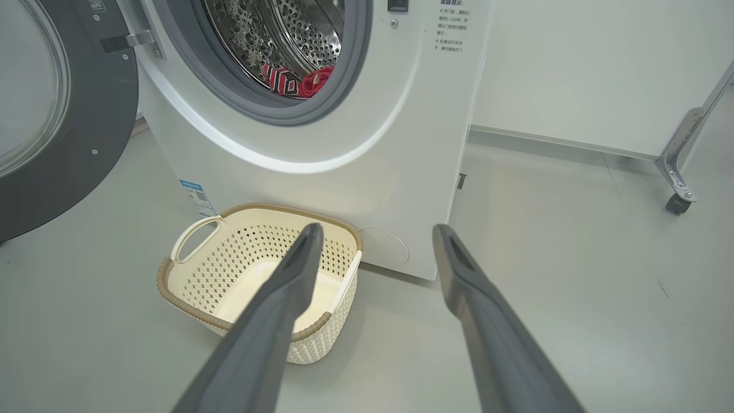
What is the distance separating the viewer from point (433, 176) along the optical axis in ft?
1.240

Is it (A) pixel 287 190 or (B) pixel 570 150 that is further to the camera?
(B) pixel 570 150

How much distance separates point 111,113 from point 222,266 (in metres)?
0.297

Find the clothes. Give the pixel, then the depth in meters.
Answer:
[299, 84], 0.471 meters

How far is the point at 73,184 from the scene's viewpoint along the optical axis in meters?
0.392

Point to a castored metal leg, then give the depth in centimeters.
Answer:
[679, 178], 72.1 centimeters

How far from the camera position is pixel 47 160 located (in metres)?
0.354

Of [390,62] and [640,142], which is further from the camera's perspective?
[640,142]

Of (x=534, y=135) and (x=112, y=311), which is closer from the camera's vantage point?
(x=112, y=311)

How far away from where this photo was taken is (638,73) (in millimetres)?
670

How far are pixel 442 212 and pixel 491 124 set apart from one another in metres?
0.611

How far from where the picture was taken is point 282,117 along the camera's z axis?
1.393 feet

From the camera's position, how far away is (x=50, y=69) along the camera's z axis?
331mm

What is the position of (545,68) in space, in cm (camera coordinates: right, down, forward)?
(48.5, -36.3, 74.2)

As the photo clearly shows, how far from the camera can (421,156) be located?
1.199 feet

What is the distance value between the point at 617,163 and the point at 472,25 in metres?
0.904

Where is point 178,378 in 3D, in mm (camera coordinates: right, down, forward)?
(-290, 274, 428)

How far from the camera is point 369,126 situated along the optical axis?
0.377m

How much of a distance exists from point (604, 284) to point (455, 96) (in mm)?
522
